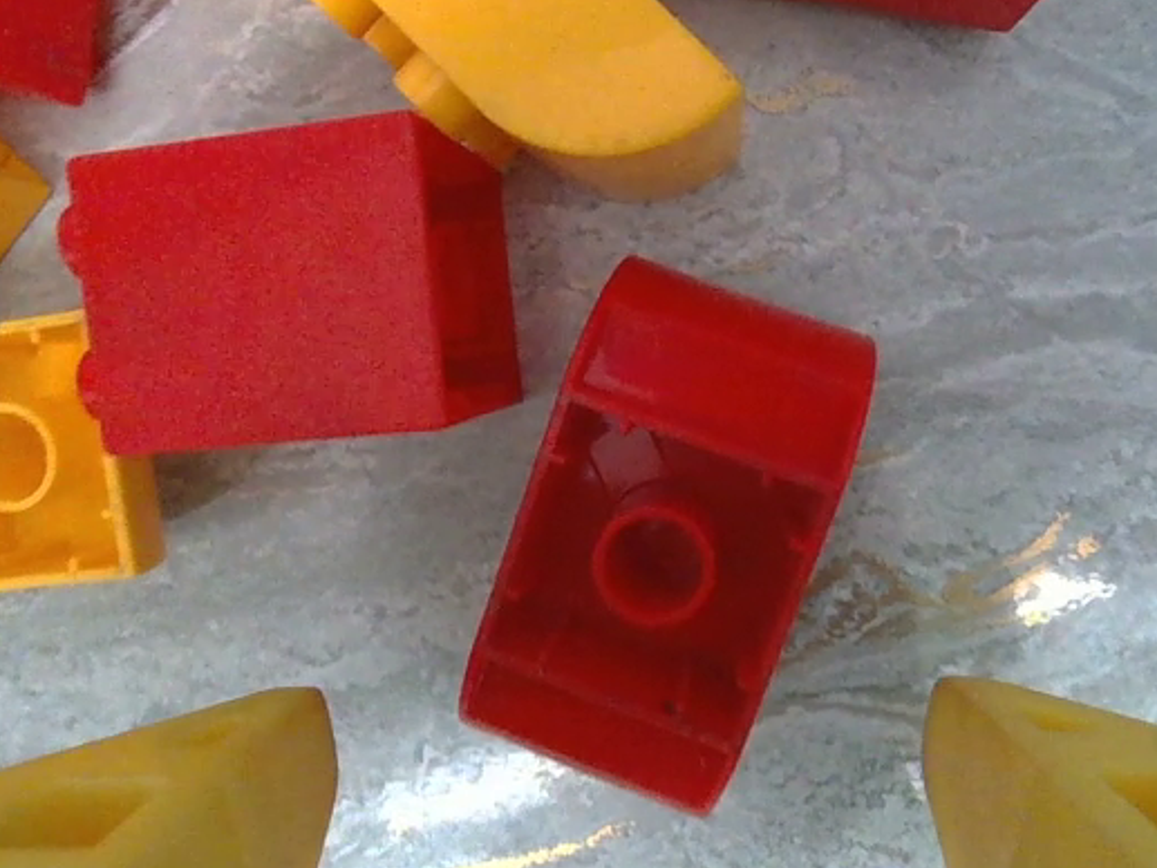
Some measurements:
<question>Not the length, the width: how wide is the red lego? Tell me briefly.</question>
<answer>About 0.032 m.</answer>
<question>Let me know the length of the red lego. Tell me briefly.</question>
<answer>Somewhere around 0.059 m.</answer>
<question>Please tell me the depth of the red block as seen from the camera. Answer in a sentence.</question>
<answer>It's roughly 0.087 m from the lens.</answer>
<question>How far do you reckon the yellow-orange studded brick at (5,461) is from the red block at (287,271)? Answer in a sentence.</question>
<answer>I'd say 0.050 m.</answer>
